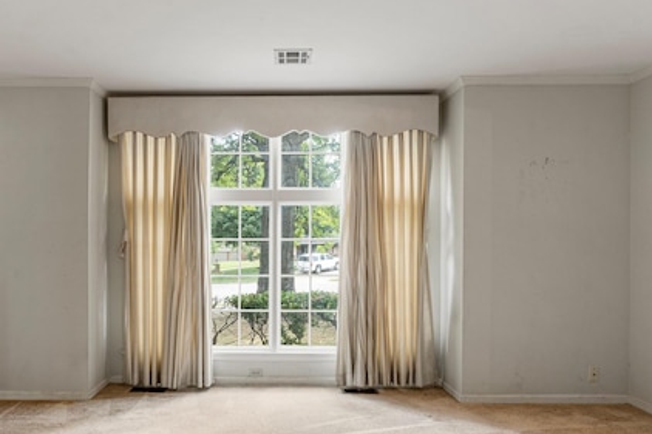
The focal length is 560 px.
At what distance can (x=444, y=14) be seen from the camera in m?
3.41

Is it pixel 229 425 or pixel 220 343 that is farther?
pixel 220 343

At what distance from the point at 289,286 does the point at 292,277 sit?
0.30 feet

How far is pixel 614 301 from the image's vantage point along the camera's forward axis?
471cm

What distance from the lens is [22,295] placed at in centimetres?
438

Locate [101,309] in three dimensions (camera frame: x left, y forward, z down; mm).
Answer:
(1991, 4769, 819)

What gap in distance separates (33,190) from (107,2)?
207 cm

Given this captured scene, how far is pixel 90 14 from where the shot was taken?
10.6 ft

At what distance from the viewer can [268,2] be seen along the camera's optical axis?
313 cm

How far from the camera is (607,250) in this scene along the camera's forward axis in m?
4.72

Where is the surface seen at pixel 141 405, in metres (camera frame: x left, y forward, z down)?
(1.47, 4.27, 1.50)

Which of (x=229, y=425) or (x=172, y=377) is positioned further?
(x=172, y=377)

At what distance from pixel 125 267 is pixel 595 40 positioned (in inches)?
158

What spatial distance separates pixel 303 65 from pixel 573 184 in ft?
7.76

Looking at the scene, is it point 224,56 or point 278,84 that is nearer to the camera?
point 224,56

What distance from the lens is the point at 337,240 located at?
5.27 m

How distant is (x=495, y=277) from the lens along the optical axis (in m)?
4.67

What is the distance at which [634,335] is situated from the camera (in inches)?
183

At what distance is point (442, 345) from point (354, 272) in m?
1.03

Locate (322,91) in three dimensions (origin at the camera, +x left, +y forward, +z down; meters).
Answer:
(0.05, 4.98, -1.08)

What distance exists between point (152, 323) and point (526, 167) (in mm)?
3425
